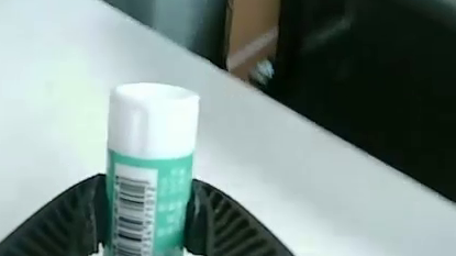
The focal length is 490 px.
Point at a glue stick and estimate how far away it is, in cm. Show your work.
Position in the image: (153, 118)
Endpoints: (110, 229), (182, 232)
Span in pixels = sqrt((182 - 110)^2 + (232 - 229)^2) = 72 px
Real span ≈ 1.9 cm
Depth = focal length * real span / span in pixels = 490 * 1.9 / 72 = 12.9 cm
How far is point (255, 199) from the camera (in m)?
0.422
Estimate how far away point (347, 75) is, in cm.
58.8
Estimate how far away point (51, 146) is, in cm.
44.8
